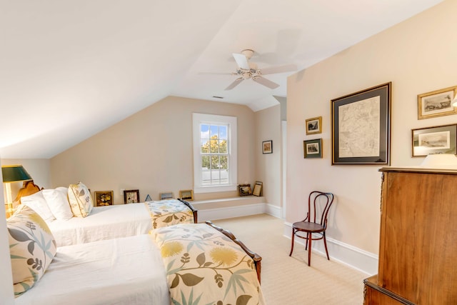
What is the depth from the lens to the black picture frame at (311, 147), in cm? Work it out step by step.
Opposite edges: (312, 139), (312, 158)
Actual size across the line of sight ≈ 27.5 cm
Apparent size = 158 - 139 = 19 px
Focal length ≈ 210 px
Distance = focal length · actual size / apparent size = 210 · 27.5 / 19 = 303.9 cm
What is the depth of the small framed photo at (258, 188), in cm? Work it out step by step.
Opposite edges: (258, 181), (257, 196)
Actual size across the line of sight ≈ 38.4 cm
Apparent size = √((258 - 257)² + (196 - 181)²) = 15 px
Distance = focal length · actual size / apparent size = 210 · 38.4 / 15 = 537.6 cm
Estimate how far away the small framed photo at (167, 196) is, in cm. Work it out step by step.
Opposite edges: (159, 196), (173, 195)
Actual size across the line of sight ≈ 30.2 cm
Apparent size = √((173 - 159)² + (196 - 195)²) = 14 px
Distance = focal length · actual size / apparent size = 210 · 30.2 / 14 = 453.0 cm
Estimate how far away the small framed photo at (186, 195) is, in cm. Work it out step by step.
Opposite edges: (179, 194), (193, 194)
Actual size across the line of sight ≈ 31.4 cm
Apparent size = 193 - 179 = 14 px
Distance = focal length · actual size / apparent size = 210 · 31.4 / 14 = 471.0 cm
